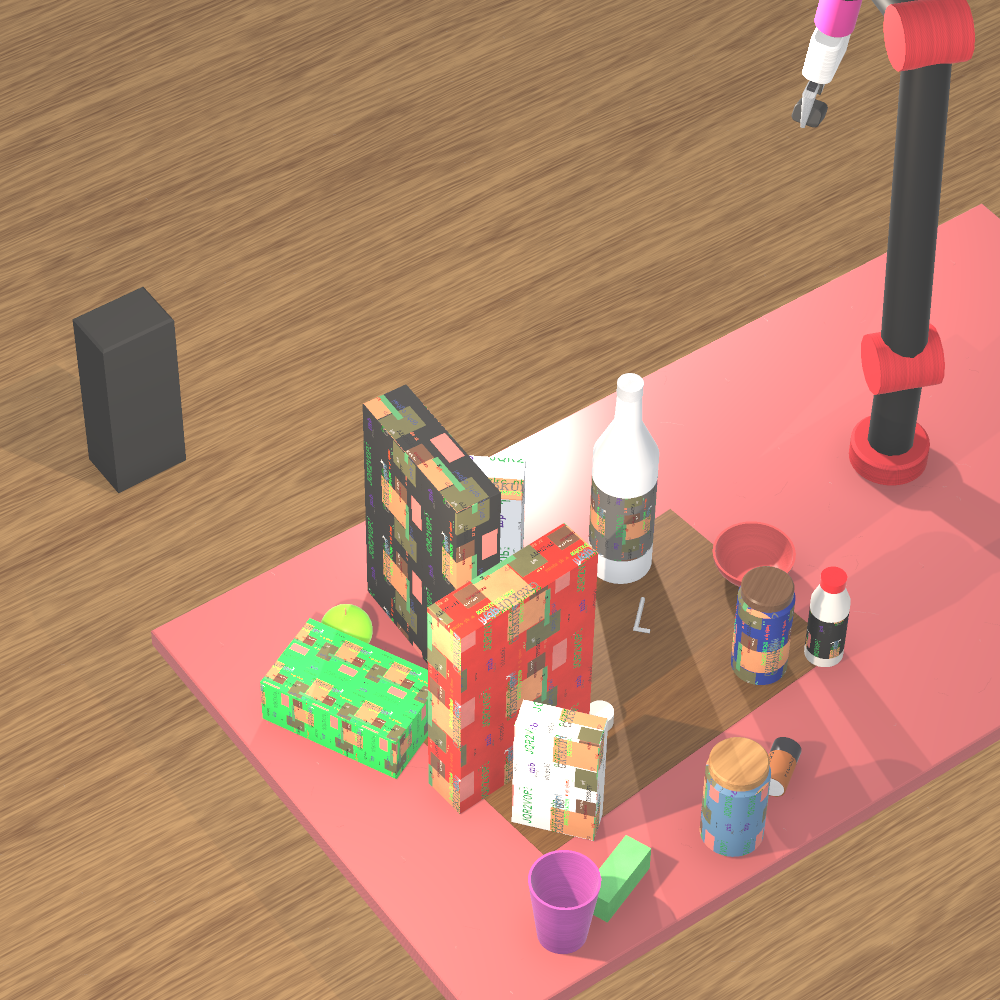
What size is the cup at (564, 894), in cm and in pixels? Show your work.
Physical size ≈ 11.2 cm
Edges: (564, 850), (564, 953)
Apparent size = 953 - 850 = 103 px
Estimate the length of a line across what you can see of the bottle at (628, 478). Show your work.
Physical size ≈ 7.4 cm
Edges: (592, 476), (657, 480)
Apparent size = √((657 - 592)² + (480 - 476)²) = 65 px
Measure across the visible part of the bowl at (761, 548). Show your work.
Physical size ≈ 9.4 cm
Edges: (714, 561), (790, 541)
Apparent size = √((790 - 714)² + (561 - 541)²) = 79 px
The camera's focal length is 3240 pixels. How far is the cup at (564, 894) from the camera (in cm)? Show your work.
Depth = focal length × physical size / apparent size = 3240 × 11.2 / 103 = 352.3 cm
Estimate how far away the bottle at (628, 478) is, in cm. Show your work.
Depth = focal length × physical size / apparent size = 3240 × 7.4 / 65 = 368.9 cm
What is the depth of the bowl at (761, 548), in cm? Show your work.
Depth = focal length × physical size / apparent size = 3240 × 9.4 / 79 = 385.5 cm
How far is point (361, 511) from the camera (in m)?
5.08
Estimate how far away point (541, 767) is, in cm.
349.7
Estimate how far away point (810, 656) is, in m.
3.74
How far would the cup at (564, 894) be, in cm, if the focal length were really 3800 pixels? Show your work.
Depth = focal length × physical size / apparent size = 3800 × 11.2 / 103 = 413.2 cm
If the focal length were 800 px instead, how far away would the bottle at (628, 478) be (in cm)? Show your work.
Depth = focal length × physical size / apparent size = 800 × 7.4 / 65 = 91.1 cm
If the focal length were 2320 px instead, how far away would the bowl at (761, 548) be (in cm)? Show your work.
Depth = focal length × physical size / apparent size = 2320 × 9.4 / 79 = 276.1 cm
